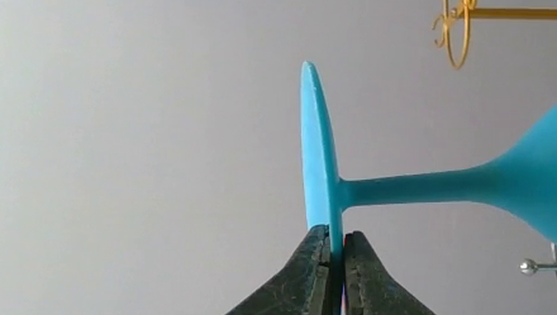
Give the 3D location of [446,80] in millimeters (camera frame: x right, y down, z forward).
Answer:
(241, -110, 762)

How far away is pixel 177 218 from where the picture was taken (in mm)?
730

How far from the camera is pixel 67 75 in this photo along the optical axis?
783mm

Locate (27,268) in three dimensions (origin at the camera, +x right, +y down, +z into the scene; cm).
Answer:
(-31.1, 14.0, 72.1)

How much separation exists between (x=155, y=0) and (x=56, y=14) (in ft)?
0.444

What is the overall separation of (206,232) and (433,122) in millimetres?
341

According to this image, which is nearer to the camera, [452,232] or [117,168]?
[452,232]

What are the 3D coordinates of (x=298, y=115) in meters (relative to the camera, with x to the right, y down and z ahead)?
(0.029, -0.057, 0.757)

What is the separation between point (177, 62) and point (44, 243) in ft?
0.958

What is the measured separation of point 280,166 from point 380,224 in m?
0.154

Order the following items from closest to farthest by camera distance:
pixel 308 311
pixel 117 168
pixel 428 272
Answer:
pixel 308 311 → pixel 428 272 → pixel 117 168

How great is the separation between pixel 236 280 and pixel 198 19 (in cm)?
36.8

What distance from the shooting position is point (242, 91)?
769mm

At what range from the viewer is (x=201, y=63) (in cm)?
78.1

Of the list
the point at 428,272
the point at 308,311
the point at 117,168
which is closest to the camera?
the point at 308,311

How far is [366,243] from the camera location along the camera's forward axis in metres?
0.126

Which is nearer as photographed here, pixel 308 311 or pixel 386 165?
pixel 308 311

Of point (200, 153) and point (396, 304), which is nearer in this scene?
point (396, 304)

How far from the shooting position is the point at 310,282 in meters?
0.100

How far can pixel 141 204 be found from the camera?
2.417 ft

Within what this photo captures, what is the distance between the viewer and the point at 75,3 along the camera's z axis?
31.83 inches

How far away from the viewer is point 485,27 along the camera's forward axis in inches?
30.78

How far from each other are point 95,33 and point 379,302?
0.781m
